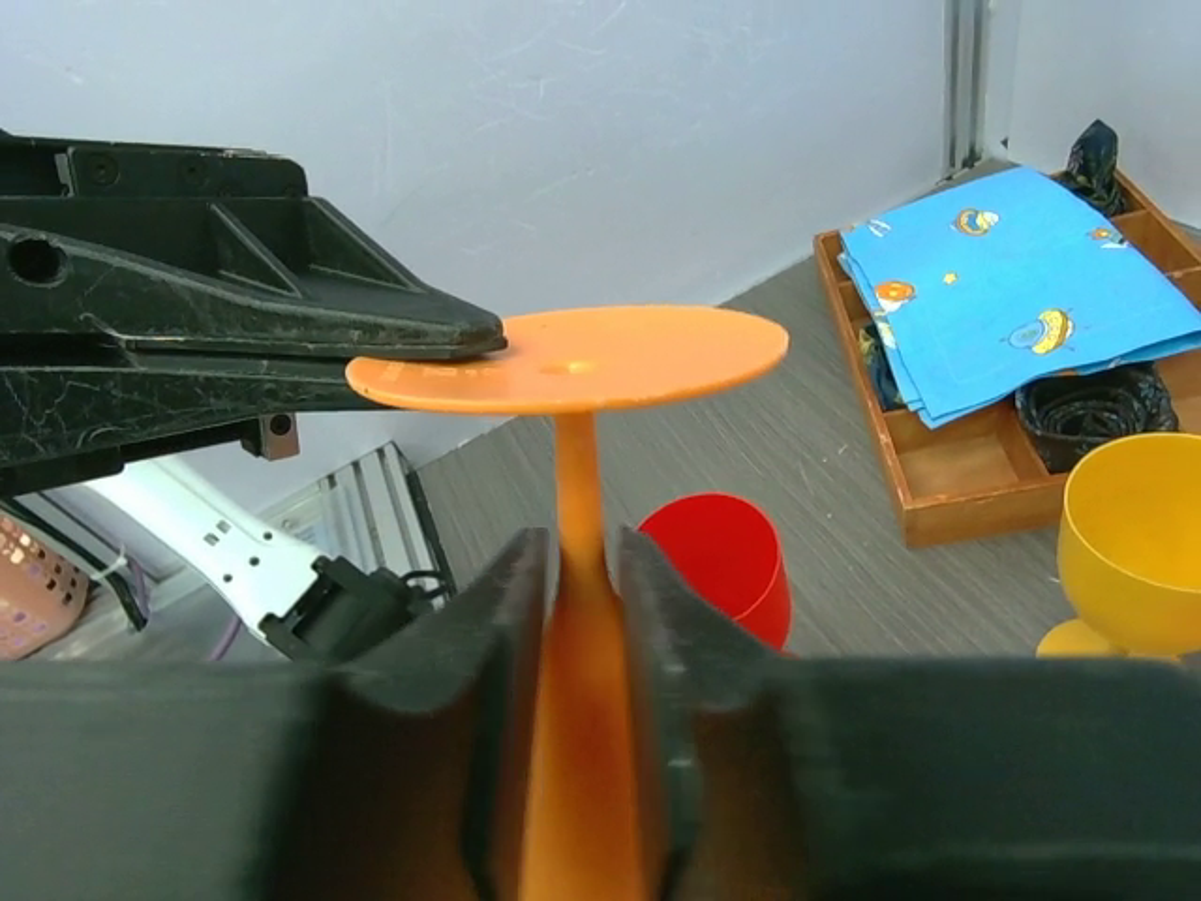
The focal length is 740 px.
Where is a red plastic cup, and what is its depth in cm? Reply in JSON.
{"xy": [721, 564], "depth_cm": 41.5}
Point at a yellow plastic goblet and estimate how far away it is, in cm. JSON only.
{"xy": [1136, 545], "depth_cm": 36.0}
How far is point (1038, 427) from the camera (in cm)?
47.9
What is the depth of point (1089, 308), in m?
0.500
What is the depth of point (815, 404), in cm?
63.4
